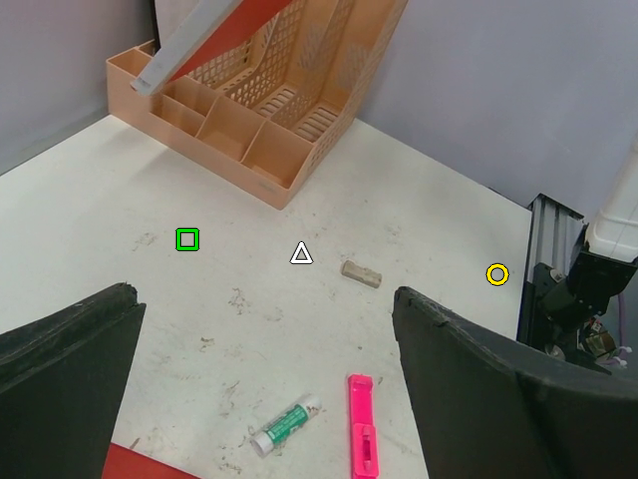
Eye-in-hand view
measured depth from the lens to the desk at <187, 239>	55.6 cm
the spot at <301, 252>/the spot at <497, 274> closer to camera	the spot at <301, 252>
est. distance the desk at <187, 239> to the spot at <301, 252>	15.7 cm
